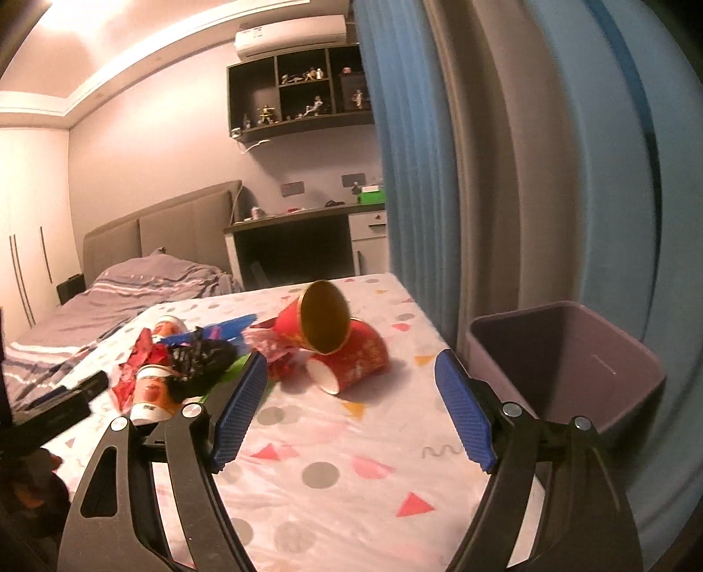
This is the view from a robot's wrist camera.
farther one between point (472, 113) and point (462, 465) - Point (472, 113)
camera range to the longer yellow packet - Not in this picture
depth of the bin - 33.7 cm
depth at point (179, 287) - 133.9 cm
